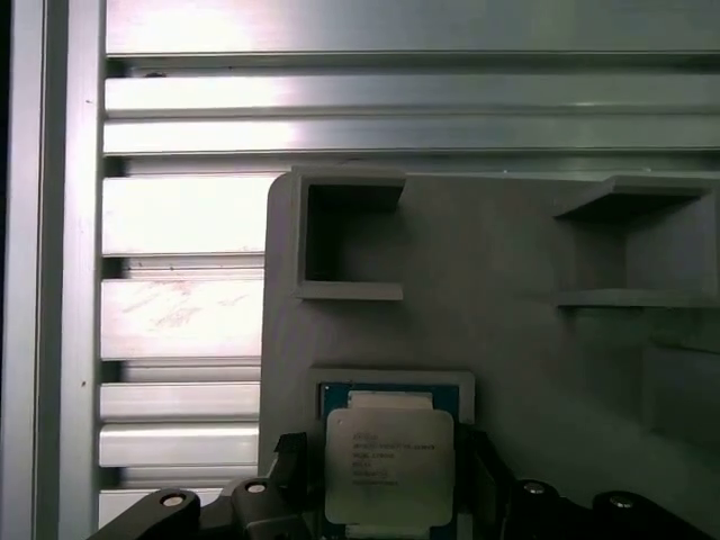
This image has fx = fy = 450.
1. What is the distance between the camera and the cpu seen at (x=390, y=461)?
146 mm
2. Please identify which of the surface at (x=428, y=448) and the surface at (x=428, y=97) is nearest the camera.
The surface at (x=428, y=448)
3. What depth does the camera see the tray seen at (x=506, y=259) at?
166 mm
